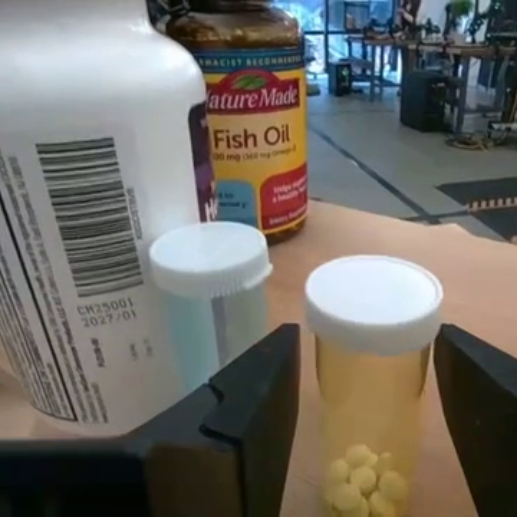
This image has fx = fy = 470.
If I put my fingers on the right side of the white cap at (375, 295), from the camera's view, are they between the white cap at (375, 295) and the big white bottle at (55, 94)? no
If a curtain were drawn across the photo starting from the right edge, would the white cap at (375, 295) be hidden before the centre is? yes
Suppose the left side of the image were blacked out. Would the big white bottle at (55, 94) be hidden? yes
